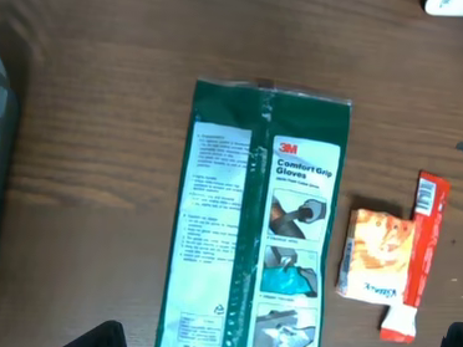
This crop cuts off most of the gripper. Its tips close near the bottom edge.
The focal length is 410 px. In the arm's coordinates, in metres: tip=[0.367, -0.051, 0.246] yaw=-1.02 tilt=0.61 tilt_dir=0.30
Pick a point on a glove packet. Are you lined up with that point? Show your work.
Glove packet: at (254, 251)
Going straight down, the gripper lands at: (227, 282)
Gap right in the image ≈ 0.021 m
Gap up in the image ≈ 0.025 m
Image right, in the arm's axes = (cos(yaw), sin(yaw)) = (cos(-1.02), sin(-1.02)) = (0.523, -0.852)
Image up, in the arm's axes = (-sin(yaw), cos(yaw)) = (0.852, 0.523)
Move = gap right × image right + gap up × image up = 0.021 × (0.523, -0.852) + 0.025 × (0.852, 0.523) = (0.032, -0.005) m
Target = tip + move = (0.367, -0.051) + (0.032, -0.005) = (0.399, -0.056) m
Length of the move = √(0.032² + (-0.005)²) = 0.032 m
Lined up (within 0.02 m)? 0.032 ≥ 0.02, so no
